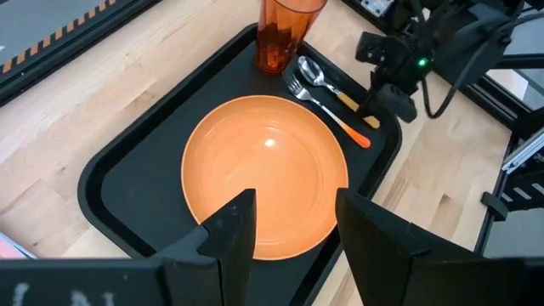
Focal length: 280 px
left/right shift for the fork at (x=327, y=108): Right by 86 mm.
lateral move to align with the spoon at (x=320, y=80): Right by 75 mm.
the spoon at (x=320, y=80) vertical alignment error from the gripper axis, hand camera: Up by 13 mm.
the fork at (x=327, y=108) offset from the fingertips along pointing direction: 407 mm.
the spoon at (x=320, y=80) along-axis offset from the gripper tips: 433 mm.
